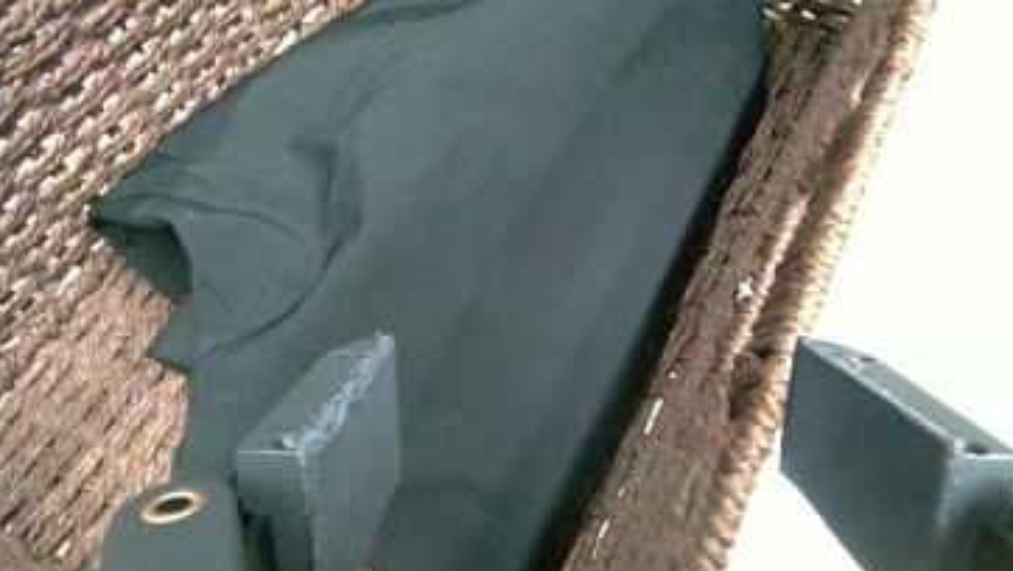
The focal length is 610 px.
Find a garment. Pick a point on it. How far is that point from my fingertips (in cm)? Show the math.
Where the fingertips would meet: pixel (591, 376), depth ~ 11.4 cm
Garment: pixel (435, 188), depth ~ 22.5 cm
Forward = object depth - fingertip depth = 22.5 - 11.4 = 11.1 cm
Right of the fingertips ~ -4.8 cm
Down from the fingertips ~ -6.2 cm
Total distance = sqrt(forward**2 + right**2 + down**2) = sqrt(11.1**2 + (-4.8)**2 + (-6.2)**2) = 13.6 cm
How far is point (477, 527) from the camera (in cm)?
20.7
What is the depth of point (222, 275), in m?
0.217
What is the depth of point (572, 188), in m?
0.244
